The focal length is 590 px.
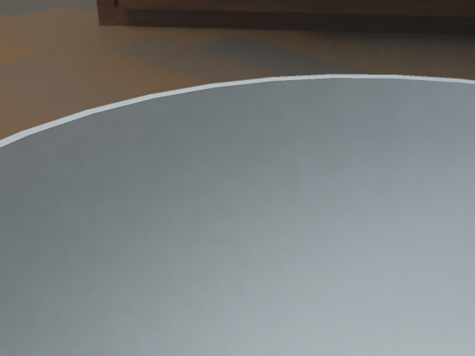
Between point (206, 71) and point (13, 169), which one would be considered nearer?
point (13, 169)

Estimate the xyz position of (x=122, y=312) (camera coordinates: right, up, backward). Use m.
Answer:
(-0.029, -0.033, -0.147)

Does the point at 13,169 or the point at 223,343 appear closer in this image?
the point at 13,169

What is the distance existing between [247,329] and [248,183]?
40 mm

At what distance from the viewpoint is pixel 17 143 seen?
0.127 metres

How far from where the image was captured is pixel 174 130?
15.4cm

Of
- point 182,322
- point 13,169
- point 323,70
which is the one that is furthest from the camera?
point 323,70

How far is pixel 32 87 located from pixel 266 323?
288mm

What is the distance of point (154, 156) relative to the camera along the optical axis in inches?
6.05

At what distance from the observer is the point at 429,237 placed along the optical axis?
0.546ft

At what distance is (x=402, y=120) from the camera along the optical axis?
16.4 centimetres

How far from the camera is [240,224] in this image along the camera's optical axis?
6.51 inches

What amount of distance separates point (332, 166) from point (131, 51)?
327 mm

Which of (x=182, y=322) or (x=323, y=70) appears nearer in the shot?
(x=182, y=322)

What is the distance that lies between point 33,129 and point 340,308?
0.309 ft

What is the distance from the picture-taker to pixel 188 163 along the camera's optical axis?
0.159 metres

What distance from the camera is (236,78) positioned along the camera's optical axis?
40.3 cm

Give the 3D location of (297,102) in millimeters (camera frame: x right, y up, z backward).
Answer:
(16, 21, -163)

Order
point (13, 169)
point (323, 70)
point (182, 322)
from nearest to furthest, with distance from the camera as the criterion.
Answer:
point (13, 169) → point (182, 322) → point (323, 70)

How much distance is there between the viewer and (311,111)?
0.164 m

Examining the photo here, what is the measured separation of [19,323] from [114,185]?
0.039m

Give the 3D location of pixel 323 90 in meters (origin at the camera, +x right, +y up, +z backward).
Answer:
(0.024, 0.024, -0.163)

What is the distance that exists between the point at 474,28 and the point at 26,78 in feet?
1.170
